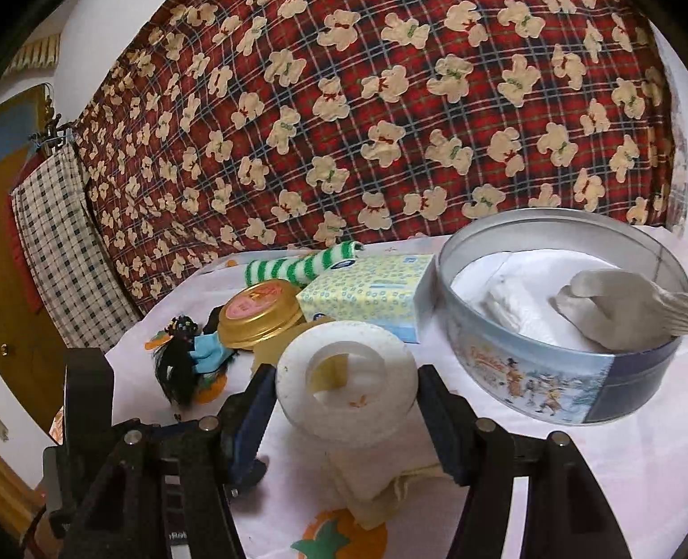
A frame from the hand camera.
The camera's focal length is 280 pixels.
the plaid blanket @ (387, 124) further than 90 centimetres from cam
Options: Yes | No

No

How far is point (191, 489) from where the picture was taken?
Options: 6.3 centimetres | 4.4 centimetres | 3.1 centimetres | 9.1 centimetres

4.4 centimetres

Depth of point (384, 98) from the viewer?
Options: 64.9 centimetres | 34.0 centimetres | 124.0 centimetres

34.0 centimetres

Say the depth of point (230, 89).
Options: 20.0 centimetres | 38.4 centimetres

38.4 centimetres

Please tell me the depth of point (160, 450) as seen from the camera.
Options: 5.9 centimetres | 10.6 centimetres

5.9 centimetres

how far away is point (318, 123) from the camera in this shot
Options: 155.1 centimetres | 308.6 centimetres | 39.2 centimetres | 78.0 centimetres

39.2 centimetres

